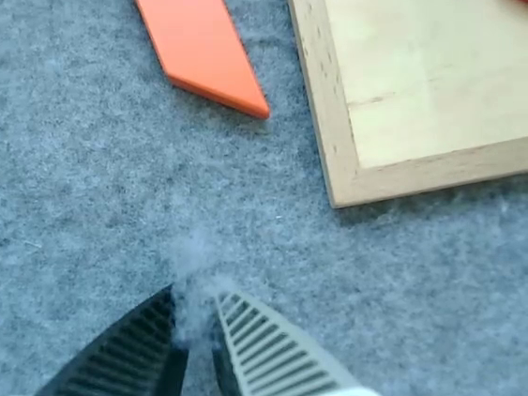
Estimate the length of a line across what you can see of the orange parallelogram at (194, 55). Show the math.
Actual size: about 2.5 cm
Edge pixels: (163, 69), (239, 38)
Size in the image = sqrt((239 - 163)^2 + (69 - 38)^2) = 82 px
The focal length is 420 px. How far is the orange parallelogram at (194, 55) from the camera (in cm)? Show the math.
Depth = focal length * actual size / size in the image = 420 * 2.5 / 82 = 12.8 cm
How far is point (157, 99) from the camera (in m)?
0.138
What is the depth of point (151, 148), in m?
0.137
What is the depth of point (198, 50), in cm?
12.8
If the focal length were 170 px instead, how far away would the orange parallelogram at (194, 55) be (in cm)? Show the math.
Depth = focal length * actual size / size in the image = 170 * 2.5 / 82 = 5.2 cm
